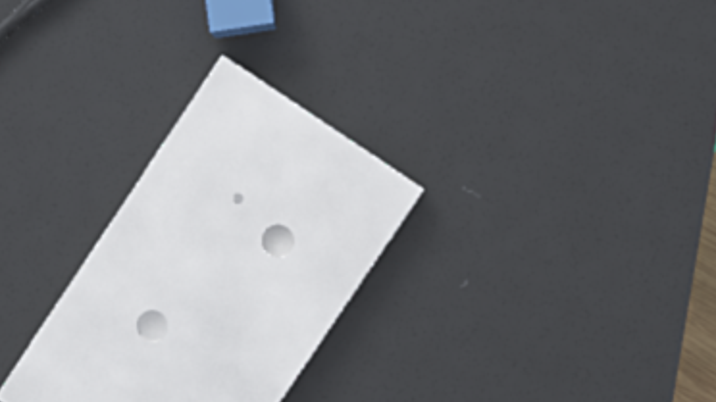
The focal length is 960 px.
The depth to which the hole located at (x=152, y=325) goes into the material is 0.004 m.
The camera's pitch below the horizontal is 89 degrees.
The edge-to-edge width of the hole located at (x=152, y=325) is 0.014 m.
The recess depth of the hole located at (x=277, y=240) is 0.004 m.
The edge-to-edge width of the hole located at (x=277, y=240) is 0.015 m.
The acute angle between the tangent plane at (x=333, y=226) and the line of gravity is 90 degrees.
